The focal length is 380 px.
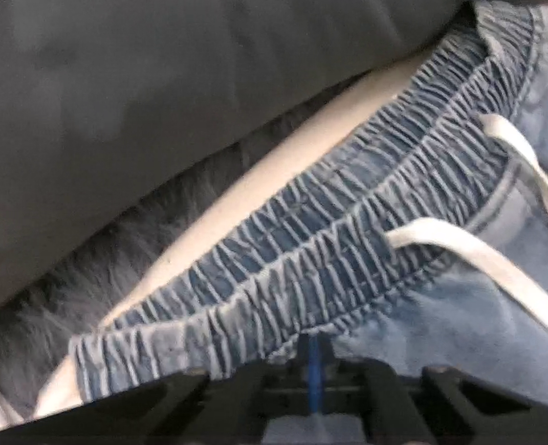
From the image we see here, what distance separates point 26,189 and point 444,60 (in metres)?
0.227

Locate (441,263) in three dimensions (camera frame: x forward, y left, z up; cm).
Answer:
(15.9, -7.6, -1.8)

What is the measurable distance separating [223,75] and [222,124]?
2.8 centimetres

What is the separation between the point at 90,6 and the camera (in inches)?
3.88

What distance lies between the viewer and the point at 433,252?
0.158 meters

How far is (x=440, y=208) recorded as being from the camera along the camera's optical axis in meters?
0.159

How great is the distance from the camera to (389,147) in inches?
7.15

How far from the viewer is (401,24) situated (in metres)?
0.177

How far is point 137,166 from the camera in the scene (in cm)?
15.5

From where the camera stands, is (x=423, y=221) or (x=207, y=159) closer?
(x=423, y=221)

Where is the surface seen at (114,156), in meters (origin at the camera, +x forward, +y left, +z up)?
(0.141, 0.065, 0.027)

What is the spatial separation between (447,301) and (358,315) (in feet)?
0.141

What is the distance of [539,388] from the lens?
129 mm

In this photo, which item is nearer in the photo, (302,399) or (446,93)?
(302,399)

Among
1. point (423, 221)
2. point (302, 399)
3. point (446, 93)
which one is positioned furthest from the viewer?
point (446, 93)

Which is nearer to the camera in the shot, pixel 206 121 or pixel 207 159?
pixel 206 121

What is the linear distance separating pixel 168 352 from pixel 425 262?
0.116m

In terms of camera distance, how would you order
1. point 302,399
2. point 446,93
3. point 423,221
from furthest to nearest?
point 446,93
point 423,221
point 302,399

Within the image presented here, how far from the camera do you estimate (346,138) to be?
199 millimetres

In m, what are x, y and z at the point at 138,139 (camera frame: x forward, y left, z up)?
(0.143, 0.055, 0.034)

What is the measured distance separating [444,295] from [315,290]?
6.2 centimetres

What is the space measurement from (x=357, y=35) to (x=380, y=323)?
0.465 feet

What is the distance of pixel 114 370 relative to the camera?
5.04 inches
